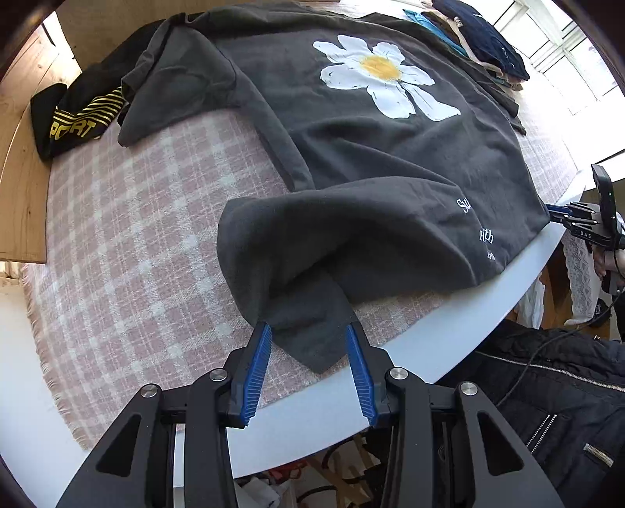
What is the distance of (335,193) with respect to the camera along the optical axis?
5.28 inches

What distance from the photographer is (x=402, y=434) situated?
4.9 centimetres

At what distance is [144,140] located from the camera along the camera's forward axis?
0.188 meters

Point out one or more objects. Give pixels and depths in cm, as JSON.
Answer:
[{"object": "dark grey T-shirt", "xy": [352, 164], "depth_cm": 19.8}, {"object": "pink checked woven cloth", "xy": [129, 242], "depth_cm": 17.9}]

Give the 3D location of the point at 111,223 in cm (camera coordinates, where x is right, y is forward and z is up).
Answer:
(-20.3, 18.0, 4.1)

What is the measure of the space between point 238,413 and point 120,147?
0.953 feet

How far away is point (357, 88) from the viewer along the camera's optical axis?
0.710ft

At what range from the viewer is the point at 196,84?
0.586 feet

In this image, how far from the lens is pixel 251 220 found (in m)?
0.134

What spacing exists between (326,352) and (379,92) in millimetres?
279

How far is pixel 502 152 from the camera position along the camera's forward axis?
9.33 inches

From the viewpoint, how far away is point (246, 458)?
0.157 meters

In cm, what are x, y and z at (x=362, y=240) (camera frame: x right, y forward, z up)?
(3.7, 16.8, 1.6)

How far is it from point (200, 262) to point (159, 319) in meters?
0.063

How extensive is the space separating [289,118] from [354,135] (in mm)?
62
